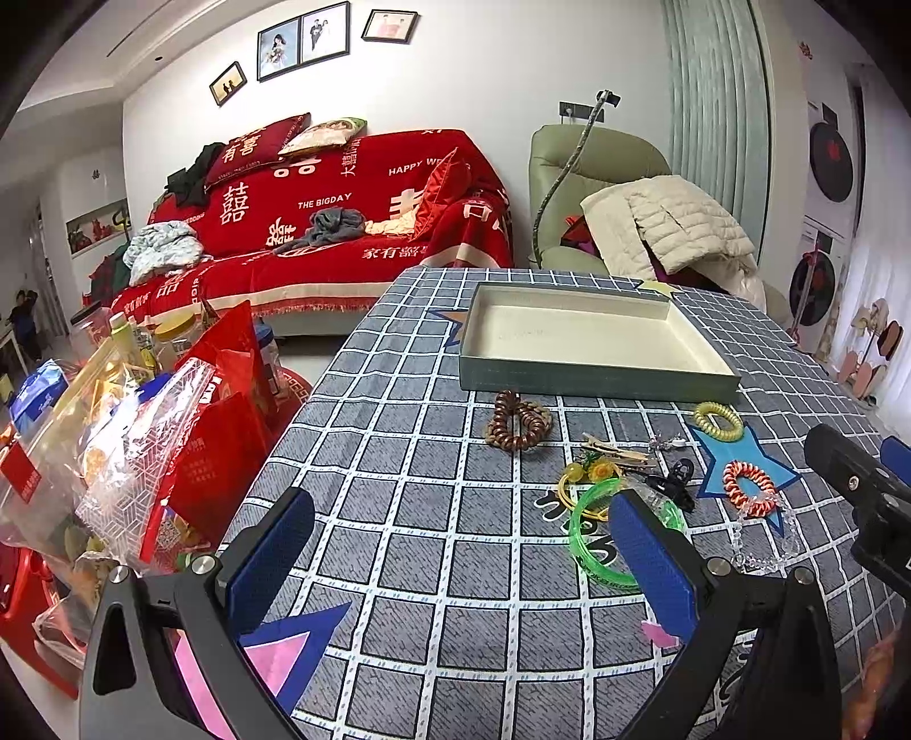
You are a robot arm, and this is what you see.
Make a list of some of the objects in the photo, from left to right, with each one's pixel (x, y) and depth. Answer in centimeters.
red plastic bag: [228, 445]; 32.8 cm
red plastic bag: [231, 345]; 48.0 cm
red sofa: [381, 176]; 149.9 cm
brown coil hair tie: [536, 419]; 26.1 cm
shallow rectangular box: [557, 340]; 39.3 cm
green leather chair: [608, 157]; 119.7 cm
green plastic bracelet: [669, 514]; 18.4 cm
black hair clip: [673, 486]; 20.3 cm
cream puffer jacket: [682, 226]; 69.6 cm
yellow coil hair tie: [700, 414]; 27.1 cm

